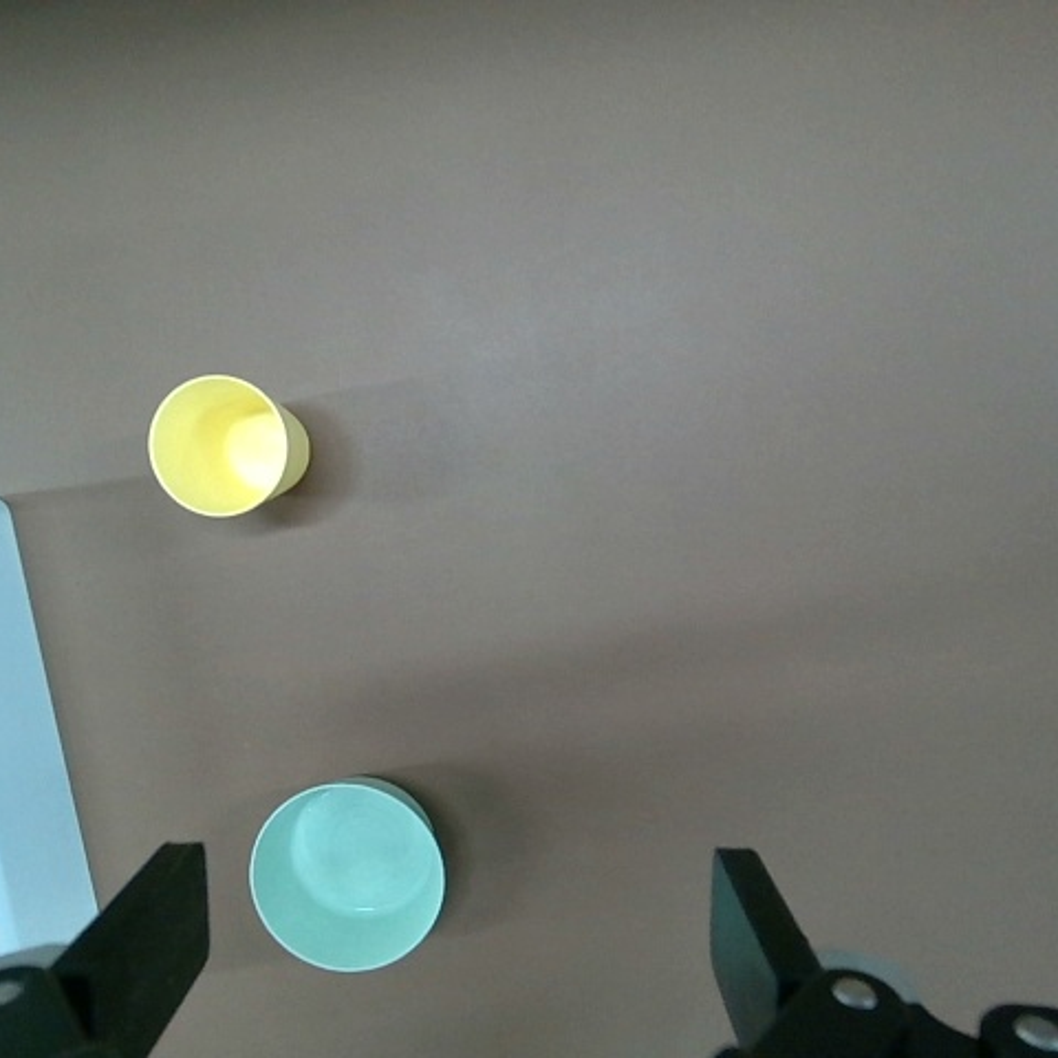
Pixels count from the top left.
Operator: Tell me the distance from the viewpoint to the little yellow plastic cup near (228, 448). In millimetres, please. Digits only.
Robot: 538
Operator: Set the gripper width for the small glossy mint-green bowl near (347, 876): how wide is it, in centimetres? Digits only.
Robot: 12.1
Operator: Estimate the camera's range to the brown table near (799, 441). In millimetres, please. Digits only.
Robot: 531
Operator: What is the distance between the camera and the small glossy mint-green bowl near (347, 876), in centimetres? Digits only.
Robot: 57.3
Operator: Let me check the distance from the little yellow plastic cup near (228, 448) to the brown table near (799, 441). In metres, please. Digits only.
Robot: 0.358
